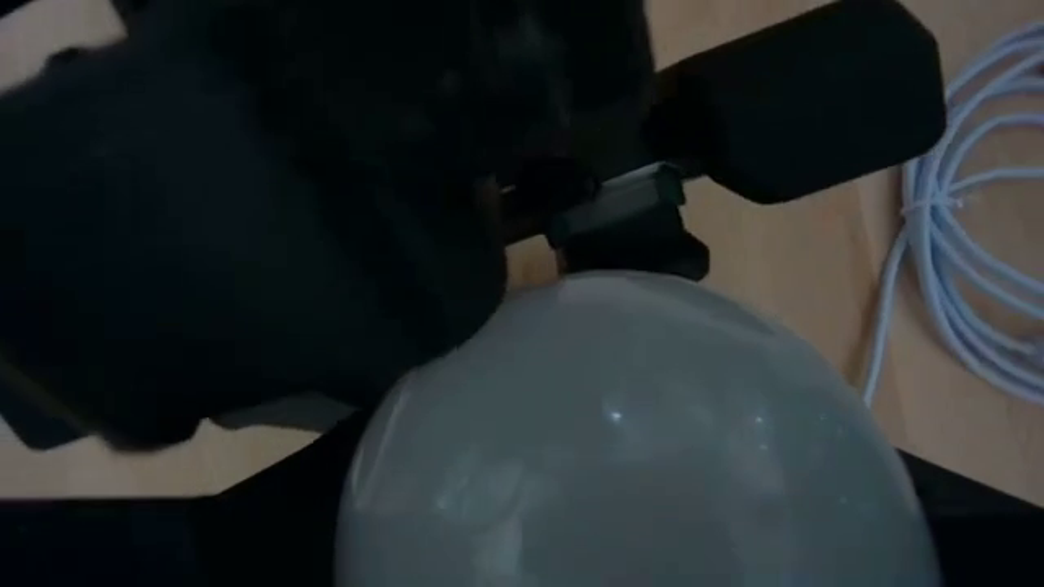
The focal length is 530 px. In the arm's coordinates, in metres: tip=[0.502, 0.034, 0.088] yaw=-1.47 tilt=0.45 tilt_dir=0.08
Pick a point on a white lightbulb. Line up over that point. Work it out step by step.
White lightbulb: pixel (635, 441)
Going straight down, the gripper lands at: (574, 390)
Error right in the picture ≈ 0.002 m
Error up in the picture ≈ -0.001 m
Picture right, in the arm's axes = (cos(yaw), sin(yaw)) = (cos(-1.47), sin(-1.47)) = (0.101, -0.995)
Picture up, in the arm's axes = (-sin(yaw), cos(yaw)) = (0.995, 0.101)
Move = error right × picture right + error up × picture up = 0.002 × (0.101, -0.995) + (-0.001) × (0.995, 0.101) = (-0.001, -0.002) m
Goal = tip + move = (0.502, 0.034) + (-0.001, -0.002) = (0.501, 0.032) m
Distance to move = √((-0.001)² + (-0.002)²) = 0.002 m
Lined up to begin with (within 0.02 m)? 0.002 < 0.02, so yes
